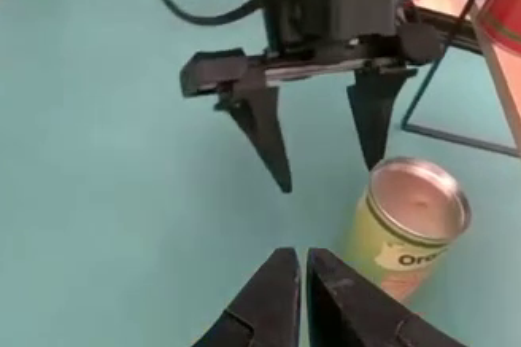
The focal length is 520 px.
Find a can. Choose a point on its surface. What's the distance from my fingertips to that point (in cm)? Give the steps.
Where the fingertips would meet: at (314, 280), depth ≈ 10.9 cm
Can: at (413, 212), depth ≈ 31.4 cm
Ahead = object depth - fingertip depth = 31.4 - 10.9 = 20.5 cm
Right of the fingertips ≈ 8.0 cm
Down from the fingertips ≈ -0.6 cm
Distance = sqrt(ahead^2 + right^2 + down^2) = sqrt(20.5^2 + 8.0^2 + (-0.6)^2) = 22.0 cm
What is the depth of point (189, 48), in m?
0.541
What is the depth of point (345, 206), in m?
0.437
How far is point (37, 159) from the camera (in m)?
0.398
